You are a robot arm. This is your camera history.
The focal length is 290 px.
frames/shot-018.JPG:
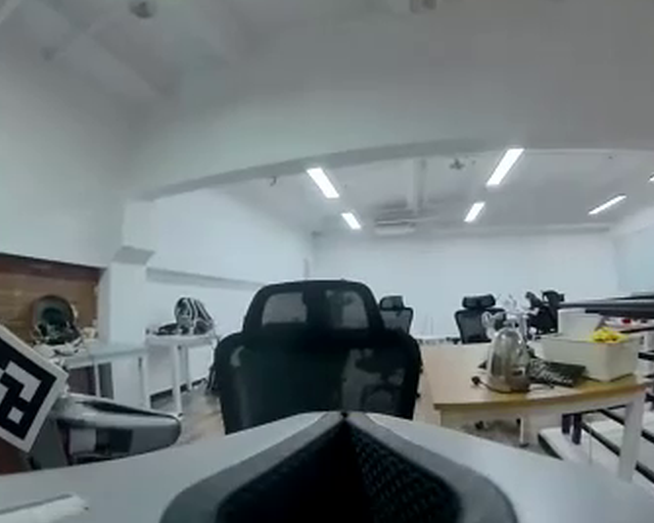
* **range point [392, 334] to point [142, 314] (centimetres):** 293
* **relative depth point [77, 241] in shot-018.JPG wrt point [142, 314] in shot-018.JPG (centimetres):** -55
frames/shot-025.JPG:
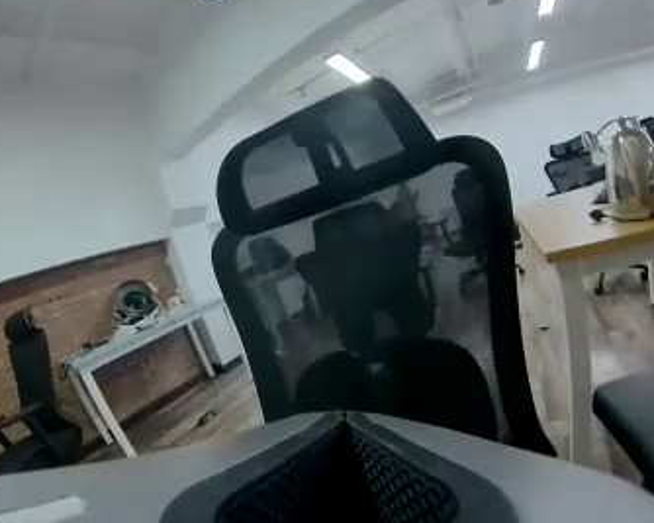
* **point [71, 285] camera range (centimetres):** 204
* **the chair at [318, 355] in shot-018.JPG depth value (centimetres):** 71
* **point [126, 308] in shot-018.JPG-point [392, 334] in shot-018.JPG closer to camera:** point [392, 334] in shot-018.JPG
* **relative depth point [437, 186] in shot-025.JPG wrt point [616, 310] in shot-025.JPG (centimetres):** -88
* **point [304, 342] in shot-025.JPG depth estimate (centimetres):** 47
